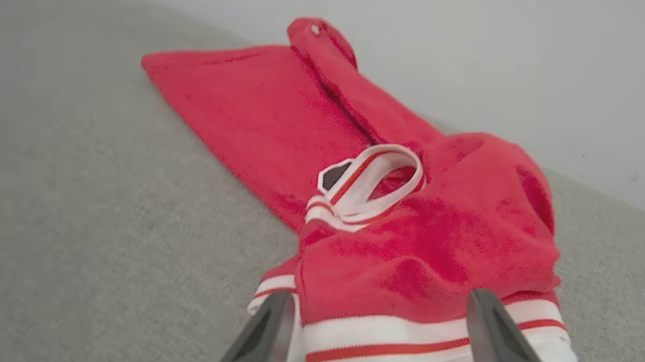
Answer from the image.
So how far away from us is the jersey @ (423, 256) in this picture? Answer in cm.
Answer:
About 16.3 cm.
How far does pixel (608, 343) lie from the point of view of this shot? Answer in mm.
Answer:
About 204 mm.
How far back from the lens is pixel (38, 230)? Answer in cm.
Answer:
About 21.2 cm.
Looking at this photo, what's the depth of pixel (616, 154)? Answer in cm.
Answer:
About 45.6 cm.
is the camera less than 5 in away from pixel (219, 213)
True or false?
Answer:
False.
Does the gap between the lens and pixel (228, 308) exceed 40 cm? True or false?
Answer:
False.
